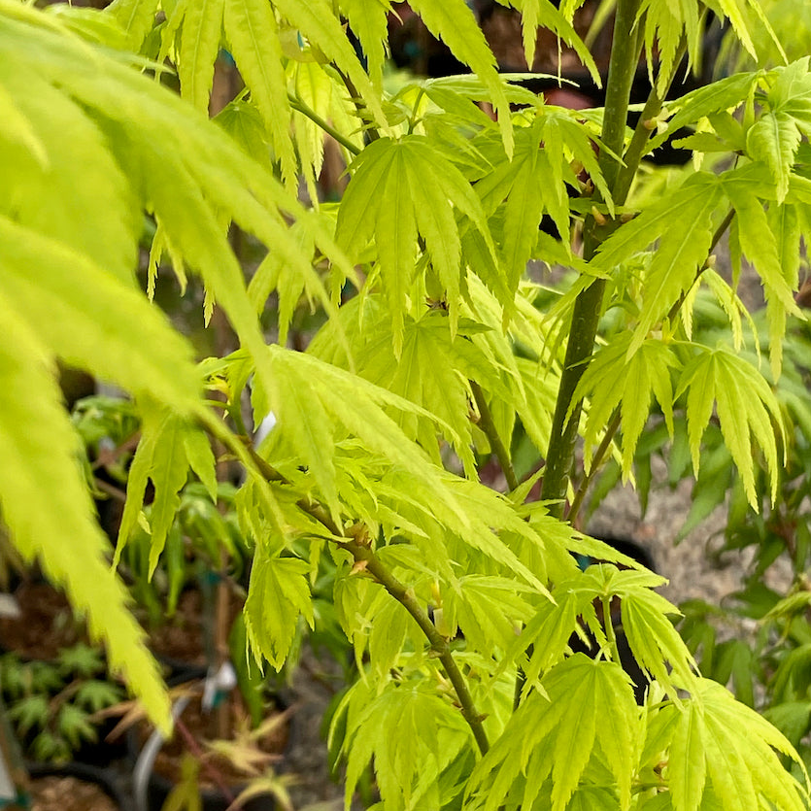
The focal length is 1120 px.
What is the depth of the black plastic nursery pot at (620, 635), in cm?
162.3
